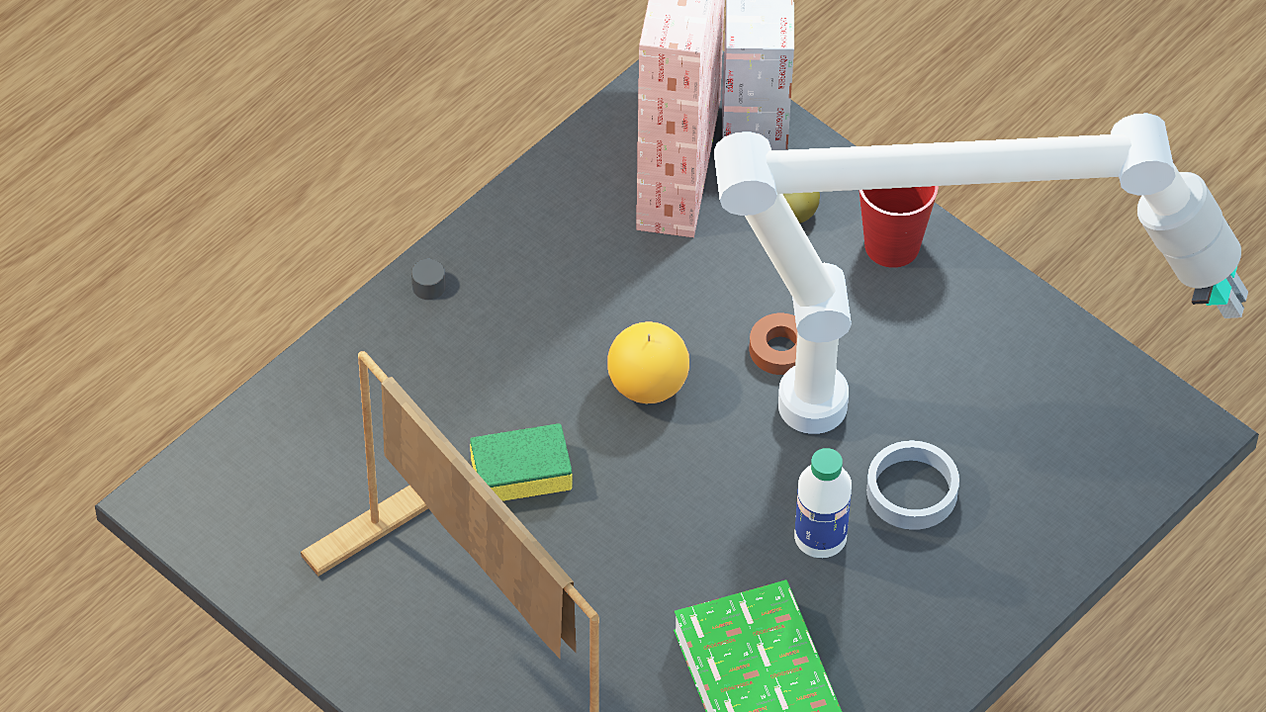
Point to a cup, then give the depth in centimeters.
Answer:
(895, 222), 422.8 centimeters

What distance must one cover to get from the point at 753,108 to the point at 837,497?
19.78 inches

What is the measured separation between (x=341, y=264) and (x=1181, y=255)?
142.8 cm

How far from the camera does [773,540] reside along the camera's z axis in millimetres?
4108

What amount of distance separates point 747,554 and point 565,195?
0.489m

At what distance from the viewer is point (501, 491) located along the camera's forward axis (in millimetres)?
4117

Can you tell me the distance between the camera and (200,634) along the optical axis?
15.770ft

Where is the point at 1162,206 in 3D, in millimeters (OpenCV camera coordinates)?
(514, -145, 3984)

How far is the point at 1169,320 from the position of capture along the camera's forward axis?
5.084 m

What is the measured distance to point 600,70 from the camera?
17.420 feet

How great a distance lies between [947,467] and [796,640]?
0.266 meters

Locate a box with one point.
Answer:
(759,69)

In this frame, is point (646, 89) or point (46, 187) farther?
point (46, 187)

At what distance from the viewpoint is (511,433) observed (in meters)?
4.139

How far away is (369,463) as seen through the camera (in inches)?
158.02

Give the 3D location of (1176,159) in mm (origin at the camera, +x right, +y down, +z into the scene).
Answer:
(692, -250, 5233)

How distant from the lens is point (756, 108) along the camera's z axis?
4315 mm

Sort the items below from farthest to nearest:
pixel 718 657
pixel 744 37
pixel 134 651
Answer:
pixel 134 651, pixel 744 37, pixel 718 657

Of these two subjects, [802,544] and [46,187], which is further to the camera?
[46,187]
